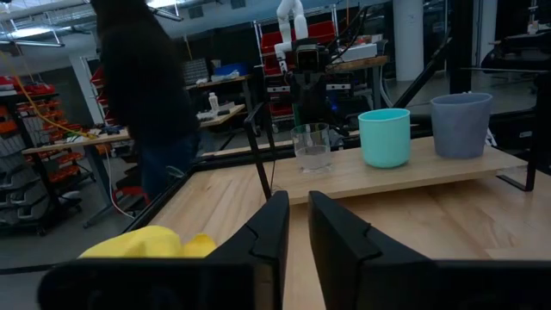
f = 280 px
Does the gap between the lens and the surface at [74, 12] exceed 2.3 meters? Yes.
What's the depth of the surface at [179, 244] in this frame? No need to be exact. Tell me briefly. Estimated at 0.4 meters.
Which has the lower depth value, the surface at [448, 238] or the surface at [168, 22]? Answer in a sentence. Pretty sure it's the surface at [448, 238].
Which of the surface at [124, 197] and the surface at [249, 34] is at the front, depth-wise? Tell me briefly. The surface at [124, 197], I think.
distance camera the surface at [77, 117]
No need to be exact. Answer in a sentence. I'd estimate 4.8 meters.
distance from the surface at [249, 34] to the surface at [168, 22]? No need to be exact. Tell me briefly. Roughly 1.4 meters.
